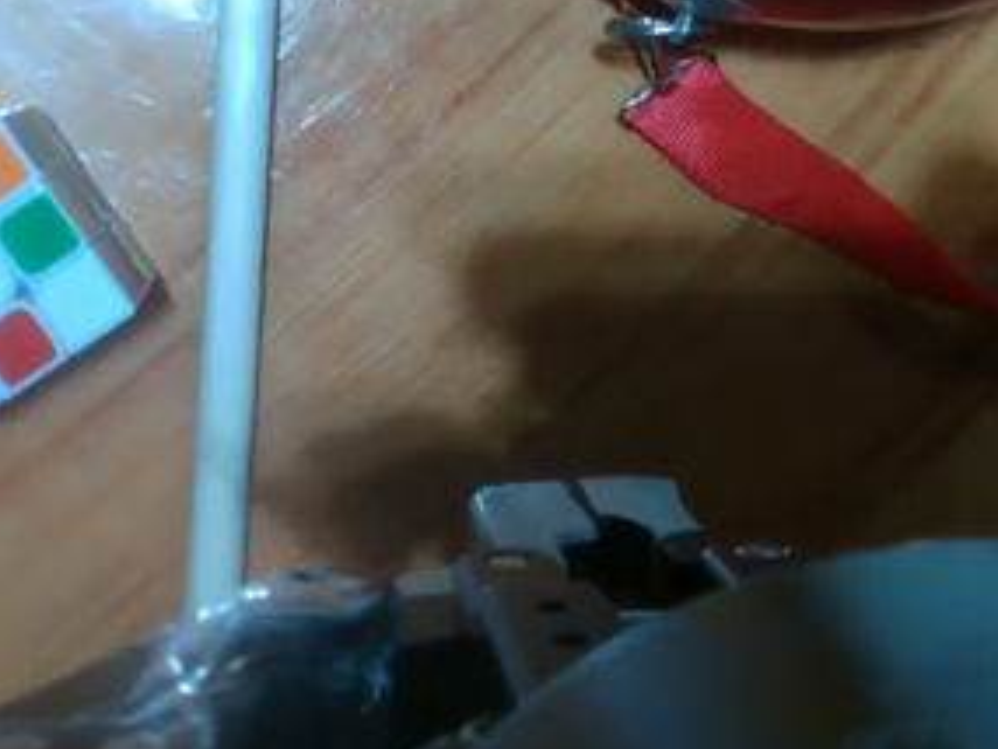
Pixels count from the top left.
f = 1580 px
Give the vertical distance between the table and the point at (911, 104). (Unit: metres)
approx. 0.000 meters

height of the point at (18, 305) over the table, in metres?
approx. 0.055 meters

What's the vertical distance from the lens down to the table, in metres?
approx. 0.409 meters

